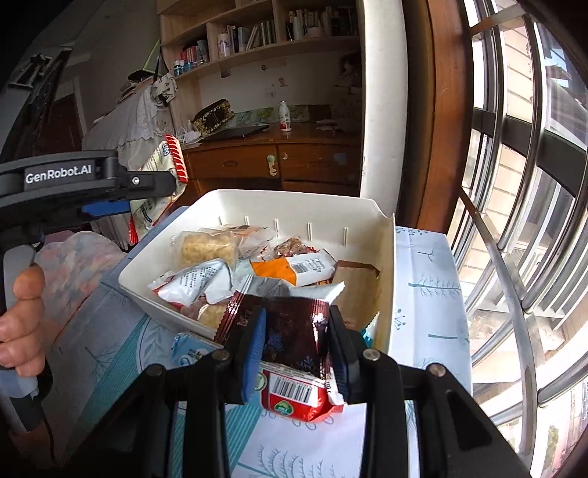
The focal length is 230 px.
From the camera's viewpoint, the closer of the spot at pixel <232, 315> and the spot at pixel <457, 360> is the spot at pixel <232, 315>.
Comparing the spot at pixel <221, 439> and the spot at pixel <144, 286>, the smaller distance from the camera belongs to the spot at pixel <221, 439>.
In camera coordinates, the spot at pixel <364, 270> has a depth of 29.3 cm.
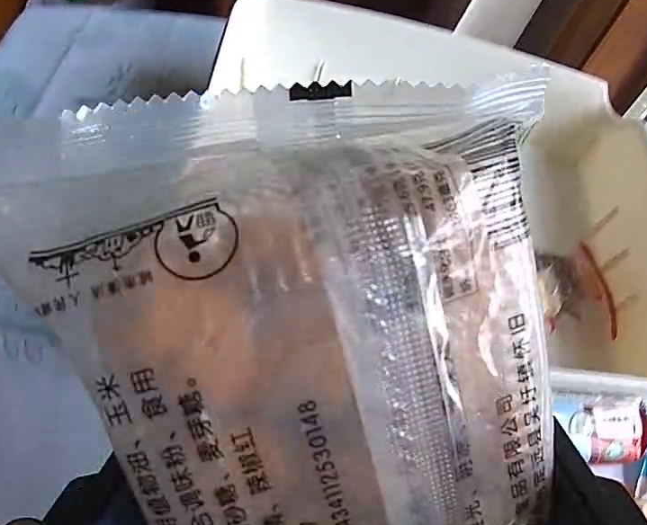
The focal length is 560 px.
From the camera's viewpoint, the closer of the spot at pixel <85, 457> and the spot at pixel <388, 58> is the spot at pixel <85, 457>.
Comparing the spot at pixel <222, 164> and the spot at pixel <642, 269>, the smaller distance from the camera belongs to the spot at pixel <222, 164>.
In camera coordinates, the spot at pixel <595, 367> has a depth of 35.8 cm.
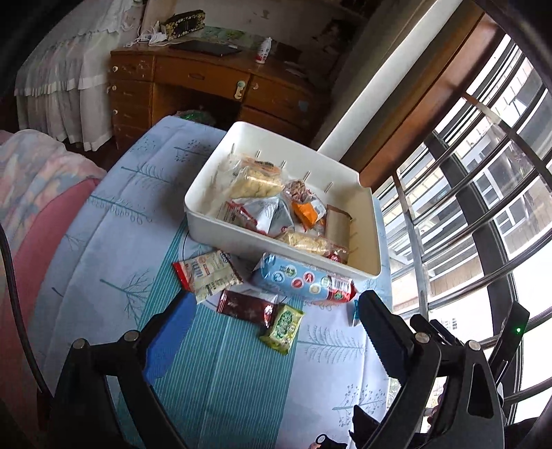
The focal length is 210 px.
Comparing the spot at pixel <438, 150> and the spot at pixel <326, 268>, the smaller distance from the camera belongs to the spot at pixel <326, 268>.
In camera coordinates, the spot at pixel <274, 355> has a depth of 27.9 cm.
